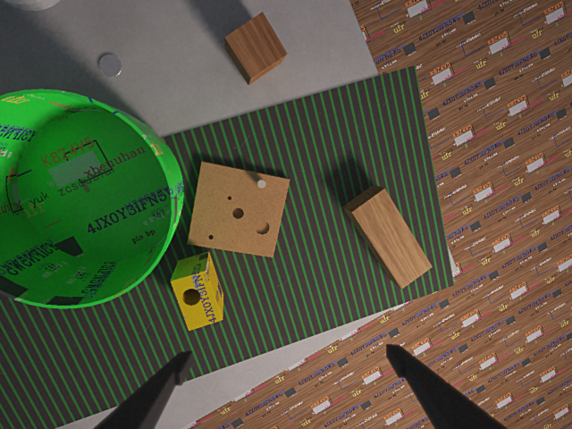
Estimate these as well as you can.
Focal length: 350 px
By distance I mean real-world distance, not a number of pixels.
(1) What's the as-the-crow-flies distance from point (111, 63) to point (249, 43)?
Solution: 157mm.
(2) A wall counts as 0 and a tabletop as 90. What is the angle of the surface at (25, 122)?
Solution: 3 deg.
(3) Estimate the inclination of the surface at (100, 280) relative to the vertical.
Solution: 3 deg.
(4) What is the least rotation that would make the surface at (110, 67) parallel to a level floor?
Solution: 0 deg.
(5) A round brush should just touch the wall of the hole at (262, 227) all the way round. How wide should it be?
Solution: 18mm.
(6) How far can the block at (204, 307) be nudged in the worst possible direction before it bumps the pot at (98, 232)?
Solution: 27mm.
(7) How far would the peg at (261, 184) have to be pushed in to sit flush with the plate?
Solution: 14mm.
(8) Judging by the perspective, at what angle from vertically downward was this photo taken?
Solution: 15 deg.
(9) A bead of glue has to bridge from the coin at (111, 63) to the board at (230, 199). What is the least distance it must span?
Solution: 129mm.
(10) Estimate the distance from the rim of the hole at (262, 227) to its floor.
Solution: 4mm.
